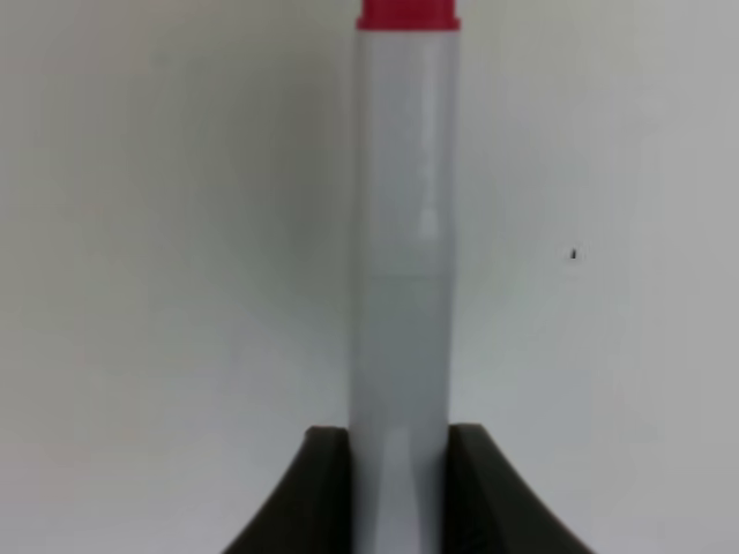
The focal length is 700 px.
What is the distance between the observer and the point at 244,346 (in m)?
0.143

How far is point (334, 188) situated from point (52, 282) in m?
0.057

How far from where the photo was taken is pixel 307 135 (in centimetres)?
12.8

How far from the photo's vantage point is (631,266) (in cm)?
13.9

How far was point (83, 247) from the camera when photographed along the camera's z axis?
0.133 meters

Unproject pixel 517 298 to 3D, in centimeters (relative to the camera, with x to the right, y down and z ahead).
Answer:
(2.9, 0.3, 14.1)

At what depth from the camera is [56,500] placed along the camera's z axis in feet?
0.517

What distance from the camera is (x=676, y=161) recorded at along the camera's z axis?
13.2cm

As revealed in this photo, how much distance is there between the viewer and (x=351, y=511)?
0.364 feet

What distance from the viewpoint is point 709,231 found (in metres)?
0.136

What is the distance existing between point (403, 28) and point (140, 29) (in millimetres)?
57

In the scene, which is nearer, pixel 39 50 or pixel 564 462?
pixel 39 50

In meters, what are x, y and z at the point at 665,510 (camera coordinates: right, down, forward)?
(0.067, 0.053, 0.163)

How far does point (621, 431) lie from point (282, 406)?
0.074 m

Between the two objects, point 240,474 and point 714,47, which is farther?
point 240,474

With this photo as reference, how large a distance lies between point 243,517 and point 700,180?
0.394 feet

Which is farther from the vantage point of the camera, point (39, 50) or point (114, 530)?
point (114, 530)
